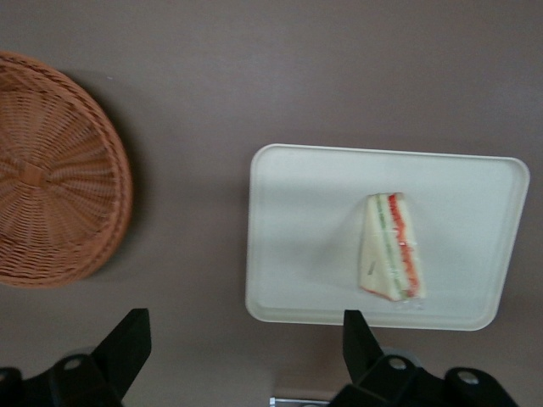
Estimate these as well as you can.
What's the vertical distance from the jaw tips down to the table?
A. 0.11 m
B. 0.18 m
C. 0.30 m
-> C. 0.30 m
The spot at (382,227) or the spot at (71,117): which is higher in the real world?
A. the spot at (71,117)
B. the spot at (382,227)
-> B. the spot at (382,227)
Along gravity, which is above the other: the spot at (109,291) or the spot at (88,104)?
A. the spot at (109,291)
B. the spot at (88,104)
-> B. the spot at (88,104)
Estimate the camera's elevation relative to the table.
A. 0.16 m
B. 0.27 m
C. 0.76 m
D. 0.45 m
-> D. 0.45 m
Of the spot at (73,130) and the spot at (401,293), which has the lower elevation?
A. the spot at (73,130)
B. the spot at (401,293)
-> A. the spot at (73,130)
